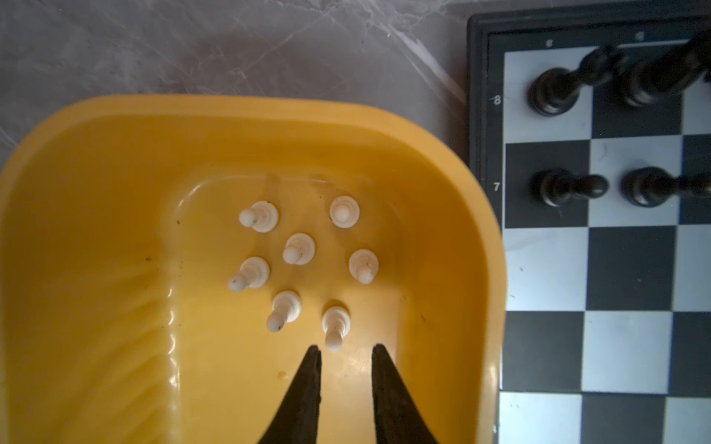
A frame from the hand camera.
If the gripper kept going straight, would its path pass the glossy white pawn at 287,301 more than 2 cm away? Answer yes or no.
Yes
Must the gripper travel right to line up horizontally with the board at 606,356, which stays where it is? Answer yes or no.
Yes
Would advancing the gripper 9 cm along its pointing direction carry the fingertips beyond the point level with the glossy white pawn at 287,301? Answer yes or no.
Yes
